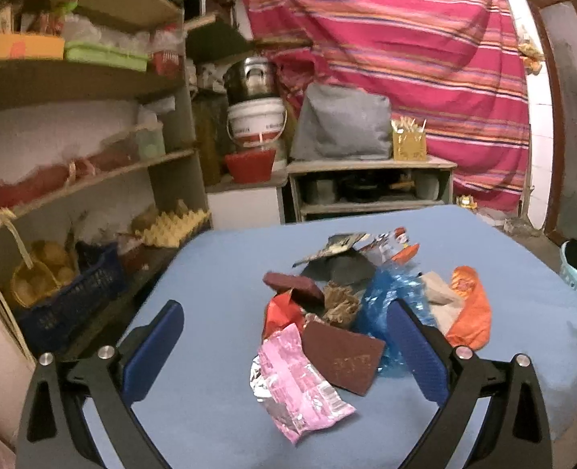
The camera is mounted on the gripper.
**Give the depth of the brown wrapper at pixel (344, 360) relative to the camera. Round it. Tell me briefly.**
The brown wrapper at pixel (344, 360) is at a depth of 0.21 meters.

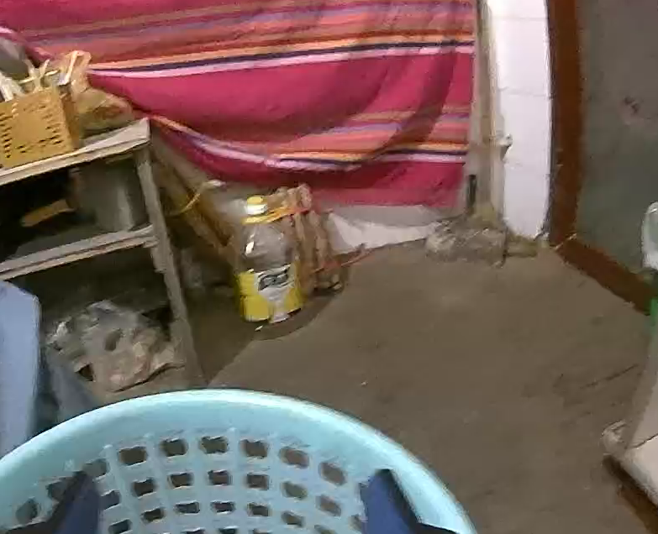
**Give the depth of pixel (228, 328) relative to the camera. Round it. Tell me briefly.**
Pixel (228, 328) is at a depth of 1.30 meters.

